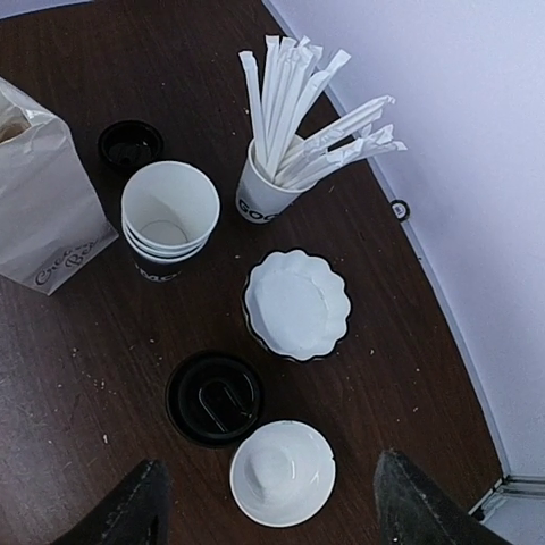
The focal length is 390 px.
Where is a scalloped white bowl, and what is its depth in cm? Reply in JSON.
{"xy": [298, 305], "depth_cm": 48.8}
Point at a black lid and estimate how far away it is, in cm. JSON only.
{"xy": [214, 392], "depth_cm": 31.0}
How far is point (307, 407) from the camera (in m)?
0.457
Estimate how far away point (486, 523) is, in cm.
49.4
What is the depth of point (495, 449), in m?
0.536
